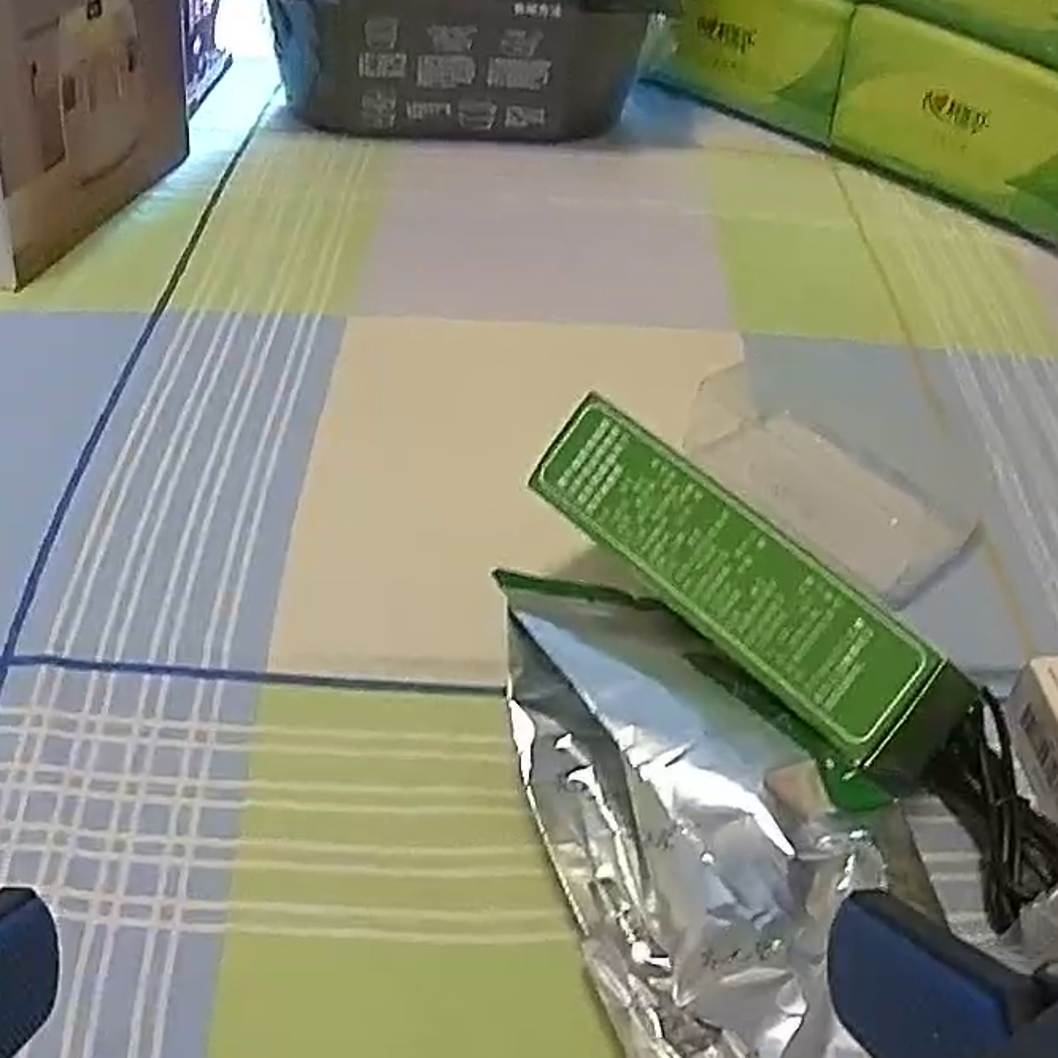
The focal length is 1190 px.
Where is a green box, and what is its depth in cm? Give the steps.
Position in the image: (834, 658)
Edge pixels: (708, 637), (790, 540)
Size in the image = √((790 - 708)² + (637 - 540)²) = 127 px
True size ≈ 2.9 cm
Distance from the camera = focal length × true size / size in the image = 1190 × 2.9 / 127 = 27.2 cm
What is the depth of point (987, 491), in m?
0.36
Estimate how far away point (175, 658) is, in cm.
30.6
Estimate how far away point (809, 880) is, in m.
0.22
